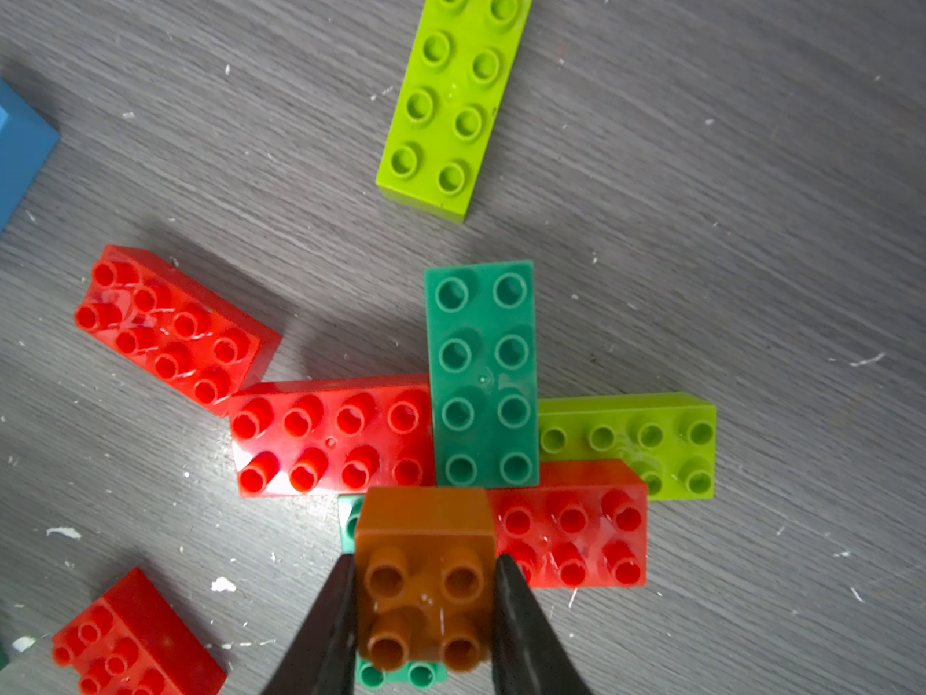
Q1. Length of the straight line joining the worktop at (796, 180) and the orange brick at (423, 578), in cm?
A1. 17.5 cm.

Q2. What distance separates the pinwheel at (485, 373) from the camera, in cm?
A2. 11.6 cm.

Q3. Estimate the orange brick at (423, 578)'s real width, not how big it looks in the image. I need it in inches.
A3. 1.1 in.

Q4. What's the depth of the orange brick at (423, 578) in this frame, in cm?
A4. 7.8 cm.

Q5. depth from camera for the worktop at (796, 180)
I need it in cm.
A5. 13.8 cm.

